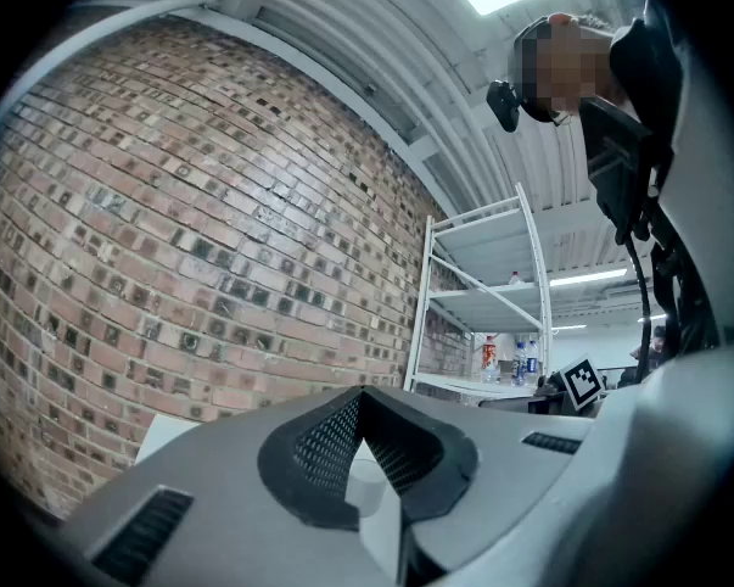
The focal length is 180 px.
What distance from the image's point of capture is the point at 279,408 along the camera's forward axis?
0.073 metres

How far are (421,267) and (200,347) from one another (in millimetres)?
1113

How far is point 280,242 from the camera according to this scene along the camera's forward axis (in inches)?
21.88

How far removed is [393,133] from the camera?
112.5 cm

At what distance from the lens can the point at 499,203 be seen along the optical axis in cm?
83.3

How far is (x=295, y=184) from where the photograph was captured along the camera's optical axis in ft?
1.968

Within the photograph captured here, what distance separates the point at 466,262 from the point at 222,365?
152.7 centimetres

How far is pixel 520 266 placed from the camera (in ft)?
3.775

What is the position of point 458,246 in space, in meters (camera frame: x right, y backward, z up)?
(0.620, -1.153, 0.316)

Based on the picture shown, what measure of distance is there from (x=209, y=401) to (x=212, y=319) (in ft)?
0.746

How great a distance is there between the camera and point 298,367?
0.557 meters

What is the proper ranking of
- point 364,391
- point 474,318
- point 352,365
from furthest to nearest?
point 474,318 → point 352,365 → point 364,391

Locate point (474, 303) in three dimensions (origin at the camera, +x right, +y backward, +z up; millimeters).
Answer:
(591, -934, -59)

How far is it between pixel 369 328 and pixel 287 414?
2.350 ft

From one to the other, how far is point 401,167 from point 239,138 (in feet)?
3.314

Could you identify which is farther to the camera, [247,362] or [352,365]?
[352,365]

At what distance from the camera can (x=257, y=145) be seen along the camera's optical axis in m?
0.498

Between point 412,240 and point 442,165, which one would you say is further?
point 442,165

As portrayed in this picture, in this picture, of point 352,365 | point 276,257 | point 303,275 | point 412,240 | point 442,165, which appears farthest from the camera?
point 442,165

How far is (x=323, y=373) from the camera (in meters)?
0.612

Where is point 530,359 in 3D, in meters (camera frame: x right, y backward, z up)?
(0.820, -0.723, -0.339)

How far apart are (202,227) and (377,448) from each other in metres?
0.627

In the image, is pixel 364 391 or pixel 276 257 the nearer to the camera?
pixel 364 391
